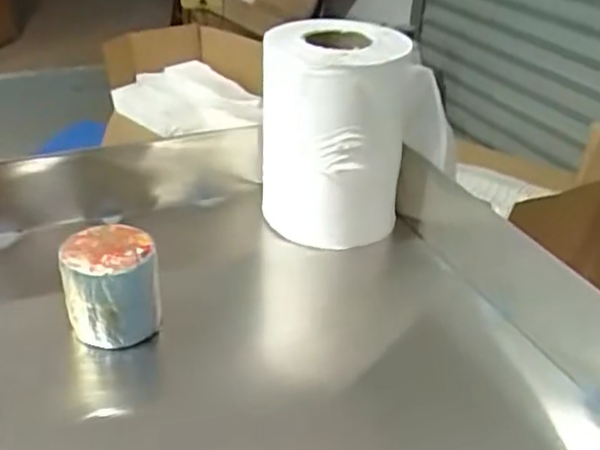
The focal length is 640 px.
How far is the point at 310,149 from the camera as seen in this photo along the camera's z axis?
722 mm

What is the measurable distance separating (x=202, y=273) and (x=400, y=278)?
28.3 centimetres

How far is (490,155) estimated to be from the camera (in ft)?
6.268

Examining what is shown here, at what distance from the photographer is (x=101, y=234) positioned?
62.0 cm

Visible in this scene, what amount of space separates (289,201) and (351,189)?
0.088 meters

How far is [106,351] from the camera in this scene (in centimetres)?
62.5

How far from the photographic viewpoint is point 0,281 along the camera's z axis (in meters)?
0.860

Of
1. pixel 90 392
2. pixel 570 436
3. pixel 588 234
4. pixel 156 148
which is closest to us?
pixel 570 436

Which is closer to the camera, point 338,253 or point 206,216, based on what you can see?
point 338,253

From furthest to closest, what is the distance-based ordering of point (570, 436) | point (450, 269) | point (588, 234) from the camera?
point (588, 234) → point (450, 269) → point (570, 436)

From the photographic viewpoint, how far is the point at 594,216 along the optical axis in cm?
142.4

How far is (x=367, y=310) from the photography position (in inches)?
33.69

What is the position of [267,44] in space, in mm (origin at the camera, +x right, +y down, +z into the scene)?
(-38, -208, 743)

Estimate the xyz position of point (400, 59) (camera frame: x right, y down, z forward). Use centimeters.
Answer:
(10.8, -17.8, 69.2)

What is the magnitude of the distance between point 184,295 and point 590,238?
1020mm

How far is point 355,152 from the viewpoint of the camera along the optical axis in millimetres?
709

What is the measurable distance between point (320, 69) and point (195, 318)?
445mm

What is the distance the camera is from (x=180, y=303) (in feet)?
3.039

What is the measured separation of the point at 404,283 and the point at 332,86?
27.7cm

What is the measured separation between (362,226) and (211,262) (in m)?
0.239

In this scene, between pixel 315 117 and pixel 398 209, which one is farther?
pixel 398 209

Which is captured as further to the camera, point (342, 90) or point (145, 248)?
point (342, 90)

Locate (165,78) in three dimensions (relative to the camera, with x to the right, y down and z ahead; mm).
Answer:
(-482, -525, 2307)
